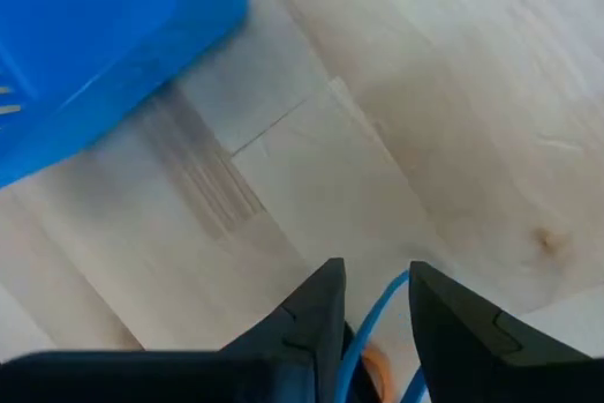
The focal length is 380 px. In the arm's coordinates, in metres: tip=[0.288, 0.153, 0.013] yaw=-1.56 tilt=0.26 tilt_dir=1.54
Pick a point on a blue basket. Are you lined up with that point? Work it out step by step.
Blue basket: pixel (75, 57)
Spot straight below the gripper: (391, 245)
Gap right in the picture ≈ -0.110 m
Gap up in the picture ≈ 0.059 m
Picture right, in the arm's axes = (cos(yaw), sin(yaw)) = (cos(-1.56), sin(-1.56)) = (0.011, -1.000)
Picture up, in the arm's axes = (-sin(yaw), cos(yaw)) = (1.000, 0.011)
Move = gap right × picture right + gap up × picture up = -0.110 × (0.011, -1.000) + 0.059 × (1.000, 0.011) = (0.058, 0.111) m
Goal = tip + move = (0.288, 0.153) + (0.058, 0.111) = (0.346, 0.264) m
Distance to move = √(0.058² + 0.111²) = 0.125 m
Lined up (within 0.02 m)? 0.125 ≥ 0.02, so no
